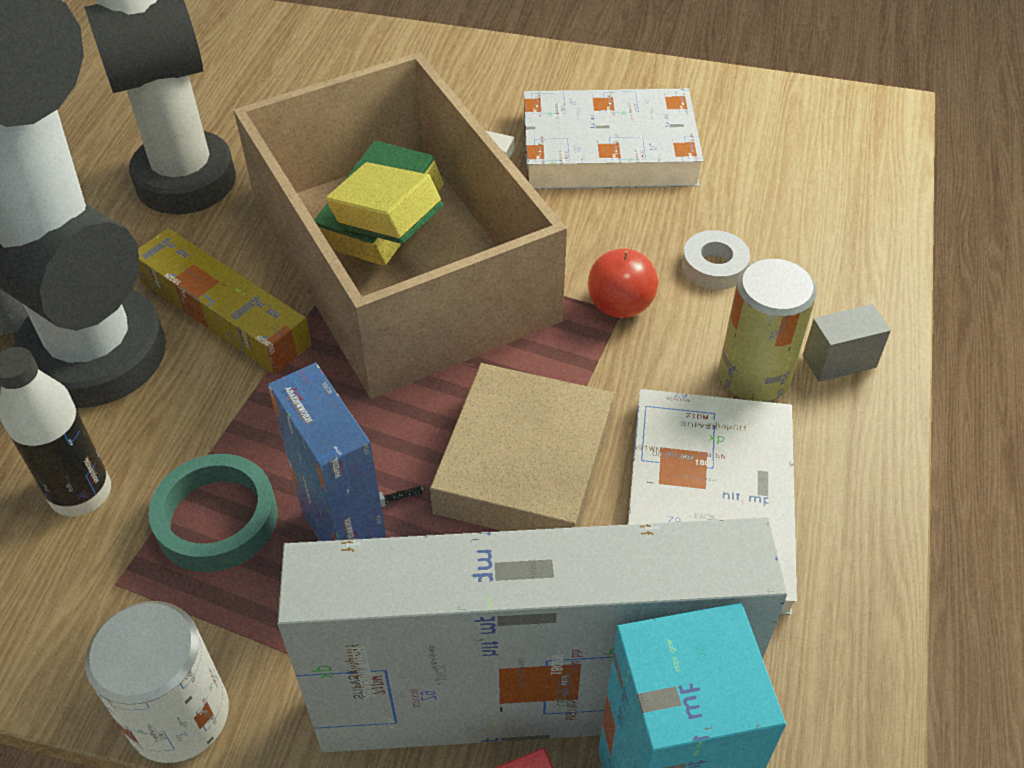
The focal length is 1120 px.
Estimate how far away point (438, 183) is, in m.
1.114
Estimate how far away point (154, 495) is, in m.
0.921
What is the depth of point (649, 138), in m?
1.198
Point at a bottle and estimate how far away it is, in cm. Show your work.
Location: (50, 436)
Edge pixels: (16, 446), (78, 415)
Apparent size = √((78 − 16)² + (446 − 415)²) = 69 px
True size ≈ 5.1 cm
Distance = focal length × true size ÷ apparent size = 1120 × 5.1 ÷ 69 = 82.8 cm
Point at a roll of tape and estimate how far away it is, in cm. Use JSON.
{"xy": [715, 247], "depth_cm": 112.5}
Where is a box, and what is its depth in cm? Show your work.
Location: (223, 301)
Edge pixels: (205, 325), (239, 275)
Apparent size = √((239 − 205)² + (325 − 275)²) = 60 px
True size ≈ 5.7 cm
Distance = focal length × true size ÷ apparent size = 1120 × 5.7 ÷ 60 = 106.4 cm
